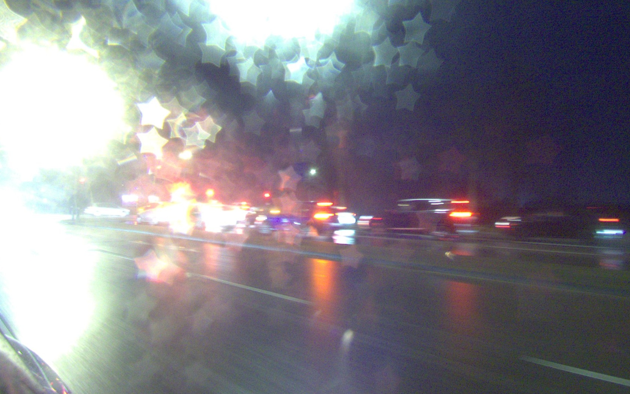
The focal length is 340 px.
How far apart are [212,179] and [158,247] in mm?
34423

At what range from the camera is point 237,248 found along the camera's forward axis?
35.5 feet

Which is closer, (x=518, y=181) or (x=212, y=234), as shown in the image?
(x=212, y=234)

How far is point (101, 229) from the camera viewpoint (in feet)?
66.5

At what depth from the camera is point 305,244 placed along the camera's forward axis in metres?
11.0

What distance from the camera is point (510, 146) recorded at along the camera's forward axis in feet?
99.9

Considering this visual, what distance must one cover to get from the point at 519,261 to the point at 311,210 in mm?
7908

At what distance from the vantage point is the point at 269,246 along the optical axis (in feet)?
35.3

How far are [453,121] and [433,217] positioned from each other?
11.9m

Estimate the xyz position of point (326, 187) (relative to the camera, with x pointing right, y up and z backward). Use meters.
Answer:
(1.81, 1.42, -54.07)

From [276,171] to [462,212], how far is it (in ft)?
121

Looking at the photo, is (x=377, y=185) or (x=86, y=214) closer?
(x=86, y=214)

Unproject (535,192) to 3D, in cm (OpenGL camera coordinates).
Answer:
(1780, 36, -2779)

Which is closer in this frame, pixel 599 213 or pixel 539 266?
pixel 539 266

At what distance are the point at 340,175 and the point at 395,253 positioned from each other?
21.0 meters

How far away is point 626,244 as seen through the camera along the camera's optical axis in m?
12.9

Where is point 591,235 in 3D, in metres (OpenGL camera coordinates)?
(10.67, -1.46, -13.35)

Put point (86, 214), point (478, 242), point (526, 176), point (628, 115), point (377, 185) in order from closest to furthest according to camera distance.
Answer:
point (478, 242), point (628, 115), point (526, 176), point (86, 214), point (377, 185)

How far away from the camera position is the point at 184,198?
5159cm

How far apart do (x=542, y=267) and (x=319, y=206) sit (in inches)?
332

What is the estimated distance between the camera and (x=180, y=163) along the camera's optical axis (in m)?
40.9

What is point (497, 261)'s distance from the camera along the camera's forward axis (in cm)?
761

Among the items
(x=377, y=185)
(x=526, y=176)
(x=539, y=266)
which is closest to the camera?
(x=539, y=266)
